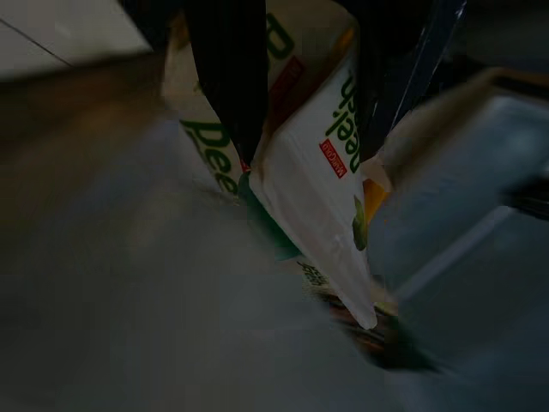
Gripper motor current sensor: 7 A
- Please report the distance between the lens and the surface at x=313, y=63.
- Roughly 8.1 cm.
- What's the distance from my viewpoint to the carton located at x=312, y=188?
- Roughly 8.5 cm.
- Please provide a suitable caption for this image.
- A robot's gripper is positioned at a crumpled drink carton in a dimly lit scene.
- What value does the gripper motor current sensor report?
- 7 A
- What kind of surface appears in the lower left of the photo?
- A plain grey surface
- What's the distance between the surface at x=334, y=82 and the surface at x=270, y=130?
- Roughly 1.8 cm.
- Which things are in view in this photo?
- The photo shows black gripper fingers, white packaging with green lettering and a small red label, and a pale box-like object on the right.
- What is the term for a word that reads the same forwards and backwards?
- A palindrome
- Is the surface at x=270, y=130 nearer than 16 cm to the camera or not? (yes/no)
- Yes.
